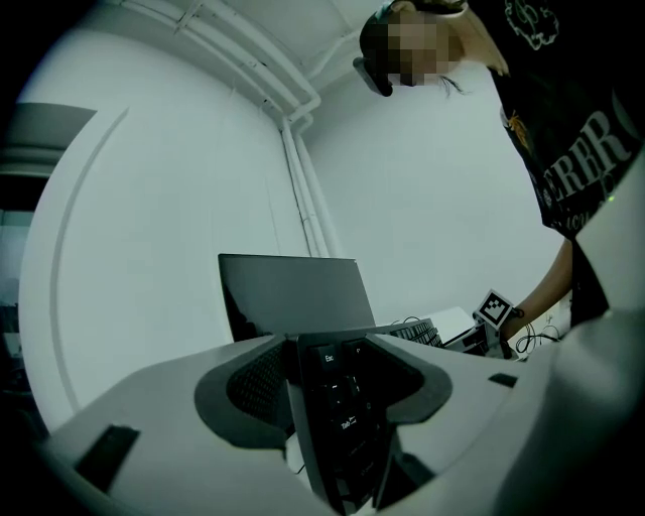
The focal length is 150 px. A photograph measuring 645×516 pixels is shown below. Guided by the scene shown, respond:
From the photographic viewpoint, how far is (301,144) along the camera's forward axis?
4.337 ft

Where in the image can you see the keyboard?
(341,408)

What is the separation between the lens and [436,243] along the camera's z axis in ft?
2.929

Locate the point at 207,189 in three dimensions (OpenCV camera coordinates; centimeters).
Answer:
(-44.3, -26.4, 46.0)

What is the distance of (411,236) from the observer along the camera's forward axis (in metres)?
0.969

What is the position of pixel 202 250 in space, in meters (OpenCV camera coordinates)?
(-0.380, -0.030, 0.397)

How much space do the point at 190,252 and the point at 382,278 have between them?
1072 mm

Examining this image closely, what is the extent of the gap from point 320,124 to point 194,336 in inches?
80.48

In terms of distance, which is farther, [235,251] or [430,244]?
[430,244]

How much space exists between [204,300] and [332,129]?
1802 mm

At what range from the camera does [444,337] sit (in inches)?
21.62

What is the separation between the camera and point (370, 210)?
1.100 m

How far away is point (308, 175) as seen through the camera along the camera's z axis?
1211mm

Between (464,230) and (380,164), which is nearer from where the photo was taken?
(464,230)

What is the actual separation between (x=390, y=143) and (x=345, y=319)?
1.384 metres

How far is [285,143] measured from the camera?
1.130 meters

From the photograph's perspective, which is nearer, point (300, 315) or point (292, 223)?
point (300, 315)

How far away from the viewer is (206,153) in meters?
0.478
